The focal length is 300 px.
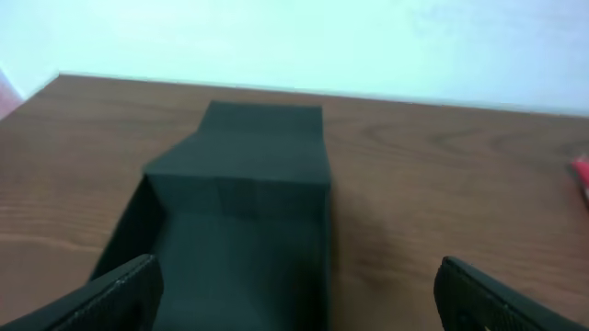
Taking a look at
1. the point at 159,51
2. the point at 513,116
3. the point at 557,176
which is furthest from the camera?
the point at 159,51

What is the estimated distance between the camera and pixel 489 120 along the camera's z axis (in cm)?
50.9

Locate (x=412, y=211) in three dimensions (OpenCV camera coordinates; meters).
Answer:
(0.147, 0.058, 0.379)

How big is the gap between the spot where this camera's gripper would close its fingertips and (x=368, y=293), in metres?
0.248

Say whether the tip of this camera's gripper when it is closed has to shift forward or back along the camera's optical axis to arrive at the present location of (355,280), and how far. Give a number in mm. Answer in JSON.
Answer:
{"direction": "forward", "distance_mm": 223}

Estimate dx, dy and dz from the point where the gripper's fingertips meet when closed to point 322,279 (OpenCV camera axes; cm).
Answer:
(2.8, 8.7, 22.2)

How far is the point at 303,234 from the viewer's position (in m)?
0.352

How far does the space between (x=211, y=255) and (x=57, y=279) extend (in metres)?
0.159

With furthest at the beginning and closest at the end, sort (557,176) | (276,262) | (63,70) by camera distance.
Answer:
(63,70) → (557,176) → (276,262)

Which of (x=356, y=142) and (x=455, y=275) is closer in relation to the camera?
(x=455, y=275)

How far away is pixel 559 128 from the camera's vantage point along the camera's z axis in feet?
1.639

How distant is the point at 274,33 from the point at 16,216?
447 mm

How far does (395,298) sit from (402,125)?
0.288 metres

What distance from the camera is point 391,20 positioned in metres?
0.475

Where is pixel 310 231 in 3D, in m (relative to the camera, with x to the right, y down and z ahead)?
(0.016, 0.077, 0.355)

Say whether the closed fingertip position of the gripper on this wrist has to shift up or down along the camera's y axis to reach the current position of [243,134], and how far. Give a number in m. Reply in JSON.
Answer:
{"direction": "up", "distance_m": 0.083}

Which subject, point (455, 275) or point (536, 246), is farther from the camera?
point (536, 246)

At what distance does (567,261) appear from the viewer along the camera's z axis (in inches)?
13.29

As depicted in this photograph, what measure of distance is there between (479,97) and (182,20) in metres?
0.552

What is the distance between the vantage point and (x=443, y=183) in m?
0.412

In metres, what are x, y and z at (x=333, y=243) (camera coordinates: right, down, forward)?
(0.043, 0.090, 0.348)

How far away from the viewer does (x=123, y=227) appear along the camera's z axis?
27.9 centimetres

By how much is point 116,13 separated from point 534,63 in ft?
2.365

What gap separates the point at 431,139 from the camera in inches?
18.66

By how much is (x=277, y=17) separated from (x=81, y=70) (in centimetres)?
42.4

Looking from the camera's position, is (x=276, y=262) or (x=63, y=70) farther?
(x=63, y=70)

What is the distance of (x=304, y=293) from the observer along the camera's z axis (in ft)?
1.008
